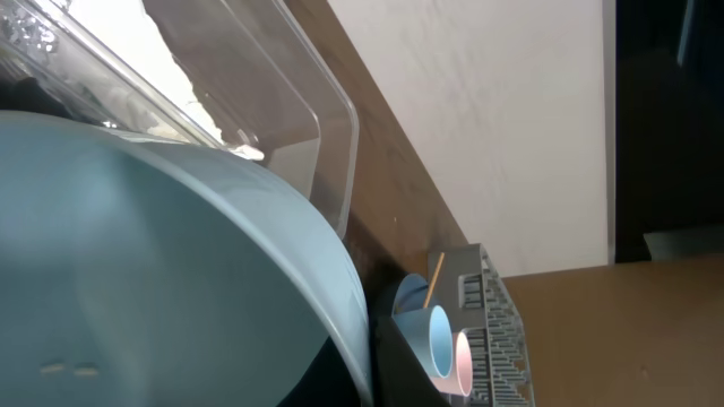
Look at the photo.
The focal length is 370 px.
Please say if the blue cup located at (423, 323) is on the left or right of the tool.
right
How far must the end effector move forward until its tips are level with the blue cup located at (423, 323)? Answer in centimetres. Digits only.
23
